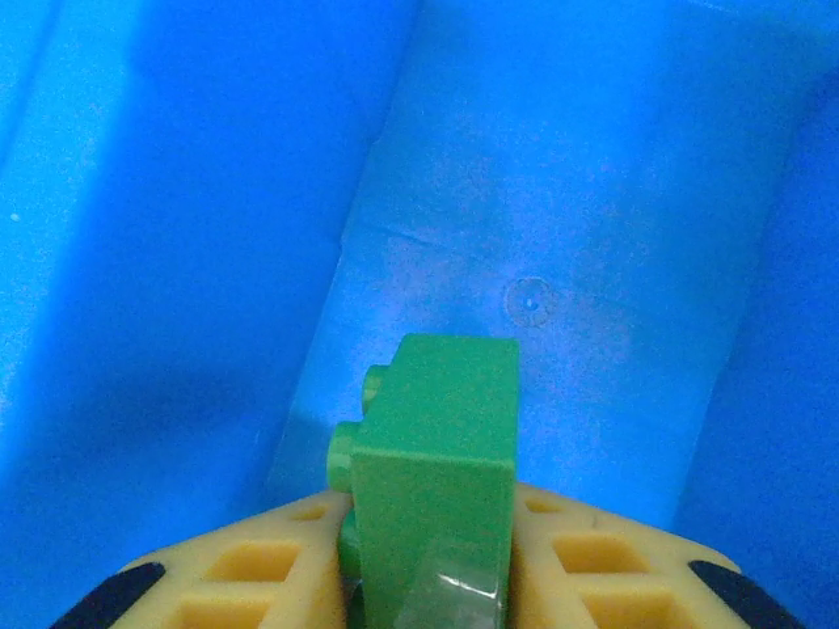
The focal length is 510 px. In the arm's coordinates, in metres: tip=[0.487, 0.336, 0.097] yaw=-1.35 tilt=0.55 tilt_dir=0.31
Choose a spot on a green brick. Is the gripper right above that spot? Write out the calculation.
Green brick: at (426, 465)
Spot straight below the gripper: (427, 508)
Error right in the picture: about 0.001 m
Error up in the picture: about 0.014 m
Picture right, in the arm's axes = (cos(yaw), sin(yaw)) = (cos(-1.35), sin(-1.35)) = (0.219, -0.976)
Picture up, in the arm's axes = (-sin(yaw), cos(yaw)) = (0.976, 0.219)
Move = error right * picture right + error up * picture up = 0.001 * (0.219, -0.976) + 0.014 * (0.976, 0.219) = (0.014, 0.002) m
Target = tip + move = (0.487, 0.336) + (0.014, 0.002) = (0.501, 0.338) m
Length of the move = sqrt(0.014^2 + 0.002^2) = 0.014 m
Lined up (within 0.02 m)? 0.014 < 0.02, so yes
